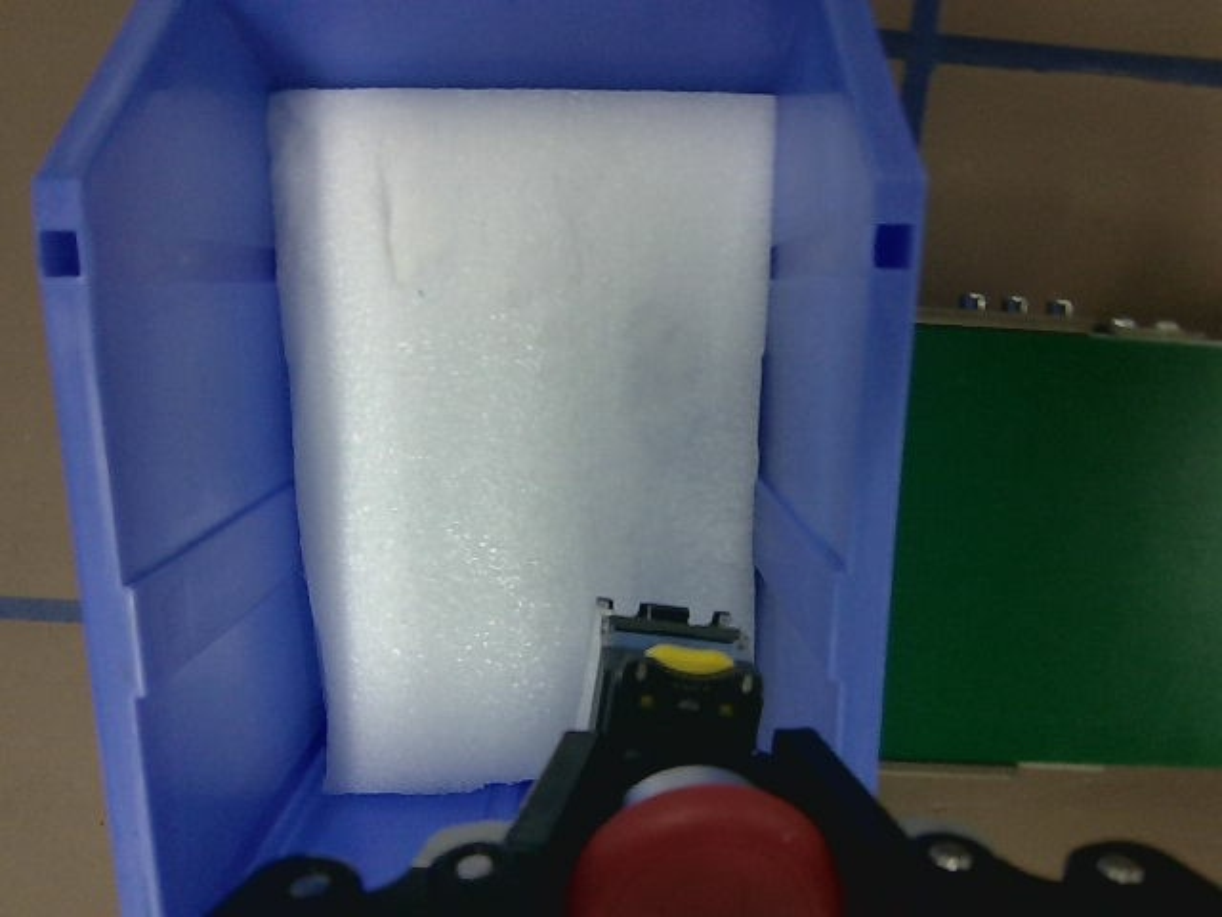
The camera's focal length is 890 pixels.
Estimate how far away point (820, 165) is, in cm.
24.3
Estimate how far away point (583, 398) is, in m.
0.312
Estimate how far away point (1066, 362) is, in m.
0.277
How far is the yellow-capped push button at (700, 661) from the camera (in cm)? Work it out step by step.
Actual size ≈ 1.5 cm
Edges: (647, 655), (733, 666)
Size in the image = √((733 − 647)² + (666 − 655)²) = 87 px
Depth = focal length × actual size ÷ size in the image = 890 × 1.5 ÷ 87 = 15.3 cm
